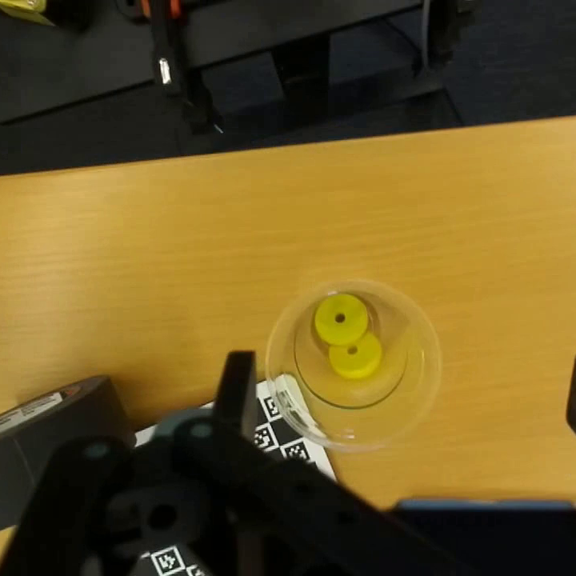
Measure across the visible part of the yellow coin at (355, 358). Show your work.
Actual span ≈ 3.8 cm
Edge pixels: (332, 368), (382, 348)
Apparent span = sqrt((382 - 332)^2 + (368 - 348)^2) = 54 px
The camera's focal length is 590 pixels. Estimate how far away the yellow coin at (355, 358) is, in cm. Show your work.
Depth = focal length * actual span / apparent span = 590 * 3.8 / 54 = 41.5 cm
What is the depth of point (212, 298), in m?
0.426
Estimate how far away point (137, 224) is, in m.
0.422
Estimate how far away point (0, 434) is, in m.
0.313
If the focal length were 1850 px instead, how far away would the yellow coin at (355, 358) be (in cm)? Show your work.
Depth = focal length * actual span / apparent span = 1850 * 3.8 / 54 = 130.2 cm
